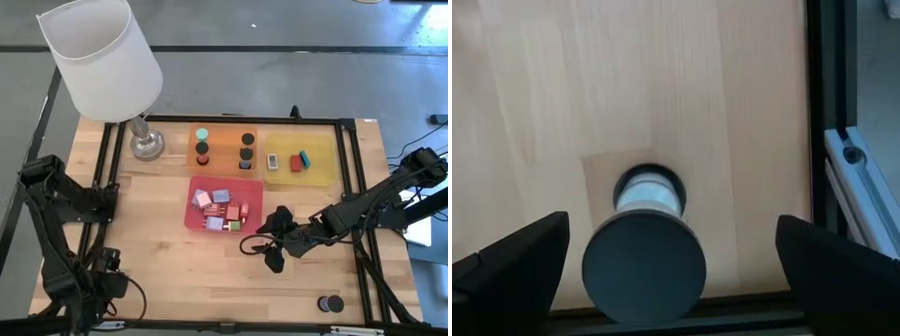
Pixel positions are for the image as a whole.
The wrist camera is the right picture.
### Assess if point column 766, row 138 is at a larger distance from the camera than the black cylinder at column 645, row 264. Return JSON.
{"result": true}

### Assess if point column 737, row 305 is at a larger distance from the camera than point column 894, row 319. Return JSON.
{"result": true}

### Assess if point column 799, row 21 is at a larger distance from the camera than point column 648, row 302. Return JSON.
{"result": true}

### Assess if point column 876, row 117 is at a larger distance from the camera than point column 572, row 99. Return JSON.
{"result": true}

### How far from the black cylinder at column 645, row 264 is point column 876, row 117 in cm? Round it. Return JSON.
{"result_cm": 111}

### Tell me the distance between point column 894, row 319 and point column 737, row 305. Use cm. Round it. Return JSON.
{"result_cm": 17}

